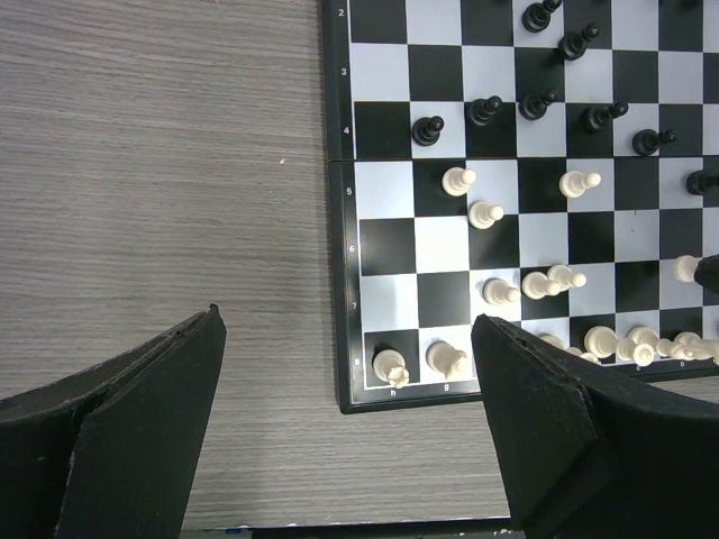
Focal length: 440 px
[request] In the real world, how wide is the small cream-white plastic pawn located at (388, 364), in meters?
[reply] 0.017 m.
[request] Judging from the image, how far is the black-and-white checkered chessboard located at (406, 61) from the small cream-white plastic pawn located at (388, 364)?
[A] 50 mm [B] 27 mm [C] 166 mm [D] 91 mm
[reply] C
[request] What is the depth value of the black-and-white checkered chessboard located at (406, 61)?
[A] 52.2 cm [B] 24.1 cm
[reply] B
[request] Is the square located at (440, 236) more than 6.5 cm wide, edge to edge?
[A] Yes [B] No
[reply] B
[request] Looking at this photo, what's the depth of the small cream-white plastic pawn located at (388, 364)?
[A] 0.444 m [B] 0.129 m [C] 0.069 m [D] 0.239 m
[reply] D
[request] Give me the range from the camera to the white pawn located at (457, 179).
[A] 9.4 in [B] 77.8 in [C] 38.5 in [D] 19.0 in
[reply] A
